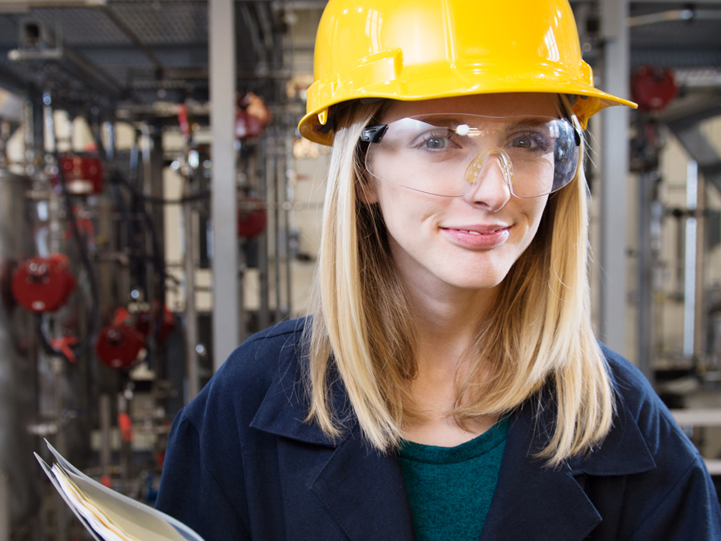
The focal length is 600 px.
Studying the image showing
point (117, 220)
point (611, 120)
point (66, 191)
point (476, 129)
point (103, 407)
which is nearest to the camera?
point (476, 129)

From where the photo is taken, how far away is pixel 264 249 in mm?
3614

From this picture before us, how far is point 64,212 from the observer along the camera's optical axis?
3003mm

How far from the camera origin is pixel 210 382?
0.85 metres

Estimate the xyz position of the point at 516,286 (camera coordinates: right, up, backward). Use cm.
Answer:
(23, -2, -91)

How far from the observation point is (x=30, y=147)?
2832mm

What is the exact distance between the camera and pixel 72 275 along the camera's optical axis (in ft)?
7.98

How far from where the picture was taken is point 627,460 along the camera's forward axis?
76 centimetres

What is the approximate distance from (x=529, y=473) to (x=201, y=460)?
417 millimetres

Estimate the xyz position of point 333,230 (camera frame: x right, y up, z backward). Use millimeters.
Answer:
(-38, 55, -835)

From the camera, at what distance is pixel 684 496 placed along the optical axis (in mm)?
767

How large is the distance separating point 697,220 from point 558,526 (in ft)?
16.2

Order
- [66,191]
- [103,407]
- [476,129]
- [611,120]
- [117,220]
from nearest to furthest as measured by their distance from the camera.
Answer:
[476,129] → [611,120] → [66,191] → [103,407] → [117,220]

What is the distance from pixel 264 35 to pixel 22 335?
2.00m

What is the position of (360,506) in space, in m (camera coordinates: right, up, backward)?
(0.00, -0.29, -0.73)

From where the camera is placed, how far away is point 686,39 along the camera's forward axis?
3.54 meters

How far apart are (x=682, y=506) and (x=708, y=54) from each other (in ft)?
12.3

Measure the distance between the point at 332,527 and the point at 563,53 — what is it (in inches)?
25.9

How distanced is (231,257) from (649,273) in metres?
3.62

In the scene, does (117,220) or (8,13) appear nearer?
(8,13)

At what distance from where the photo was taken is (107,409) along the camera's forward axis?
124 inches

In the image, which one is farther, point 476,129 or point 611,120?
point 611,120

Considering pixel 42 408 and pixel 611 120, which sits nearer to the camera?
pixel 611 120
